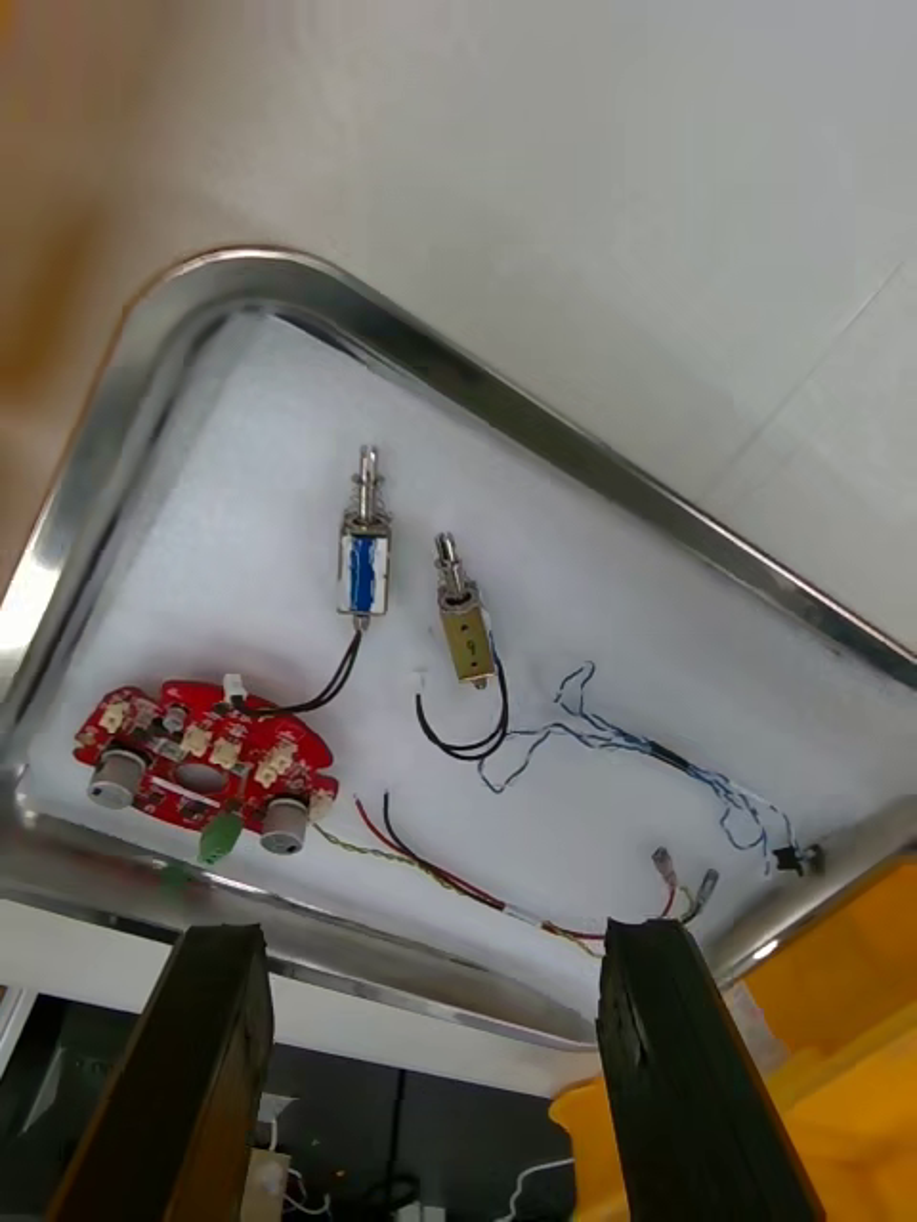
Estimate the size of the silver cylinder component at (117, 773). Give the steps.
True size ≈ 2.0 cm
Opposite edges: (106, 806), (126, 750)
Size in pixels = √((126 - 106)² + (806 - 750)²) = 59 px
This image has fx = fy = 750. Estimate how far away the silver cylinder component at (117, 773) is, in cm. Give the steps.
Distance from the camera = focal length · true size / size in pixels = 750 · 2.0 / 59 = 25.4 cm
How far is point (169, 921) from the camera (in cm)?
29.7
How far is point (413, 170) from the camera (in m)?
0.19
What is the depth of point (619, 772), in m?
0.31
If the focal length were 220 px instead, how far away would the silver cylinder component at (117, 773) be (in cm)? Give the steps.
Distance from the camera = focal length · true size / size in pixels = 220 · 2.0 / 59 = 7.5 cm
